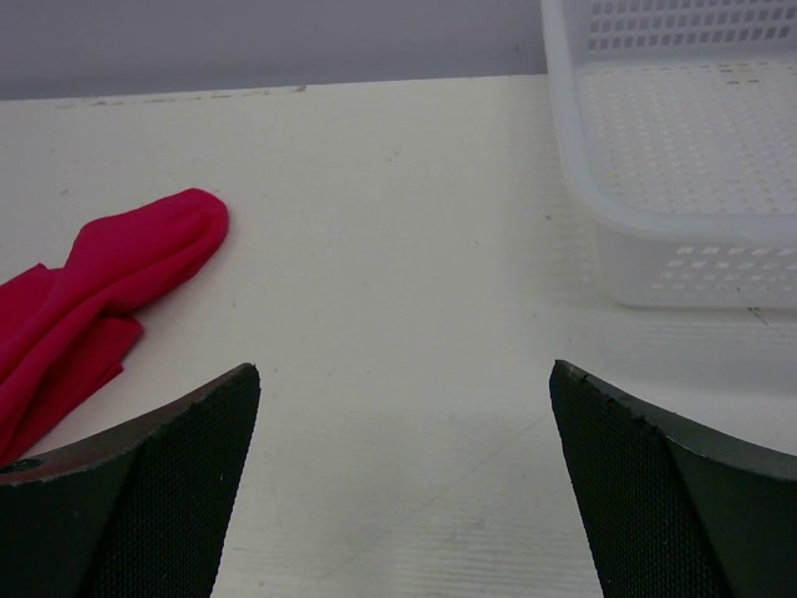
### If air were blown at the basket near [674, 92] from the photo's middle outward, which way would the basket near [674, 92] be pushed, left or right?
right

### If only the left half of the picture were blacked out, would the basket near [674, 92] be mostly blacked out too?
no

